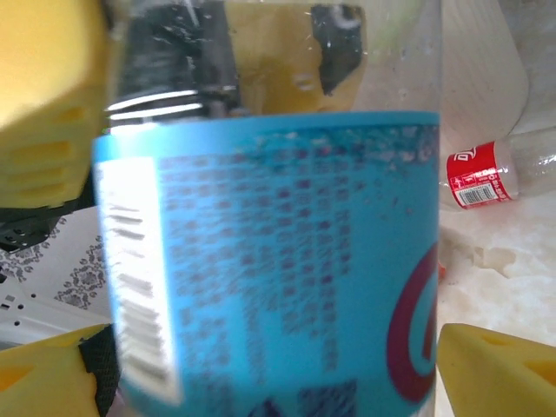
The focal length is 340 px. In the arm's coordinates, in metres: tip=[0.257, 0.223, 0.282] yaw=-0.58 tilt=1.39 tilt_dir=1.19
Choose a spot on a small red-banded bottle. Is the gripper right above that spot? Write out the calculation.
Small red-banded bottle: at (486, 178)
Going straight down, the gripper lands: below the image
Offset right in the image ≈ 0.067 m
Offset up in the image ≈ 0.215 m
Image right, in the arm's axes = (cos(yaw), sin(yaw)) = (cos(-0.58), sin(-0.58)) = (0.836, -0.548)
Image up, in the arm's axes = (-sin(yaw), cos(yaw)) = (0.548, 0.836)
Move = offset right * image right + offset up * image up = 0.067 * (0.836, -0.548) + 0.215 * (0.548, 0.836) = (0.174, 0.143) m
New position = tip + move = (0.257, 0.223) + (0.174, 0.143) = (0.431, 0.366) m
Length of the move = sqrt(0.174^2 + 0.143^2) = 0.225 m
Lined up (within 0.02 m)? 0.225 >= 0.02, so no
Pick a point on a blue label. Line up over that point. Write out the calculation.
Blue label: at (287, 278)
Going straight down, the gripper lands: below the image
Offset right in the image ≈ 0.032 m
Offset up in the image ≈ -0.014 m (as if seen from straight overhead; perspective puts the point's pixel above the landing spot)
Image right, in the arm's axes = (cos(yaw), sin(yaw)) = (cos(-0.58), sin(-0.58)) = (0.836, -0.548)
Image up, in the arm's axes = (-sin(yaw), cos(yaw)) = (0.548, 0.836)
Move = offset right * image right + offset up * image up = 0.032 * (0.836, -0.548) + (-0.014) * (0.548, 0.836) = (0.019, -0.029) m
New position = tip + move = (0.257, 0.223) + (0.019, -0.029) = (0.276, 0.194) m
Length of the move = sqrt(0.019^2 + (-0.029)^2) = 0.035 m
Already lined up (within 0.02 m)? 0.035 >= 0.02, so no
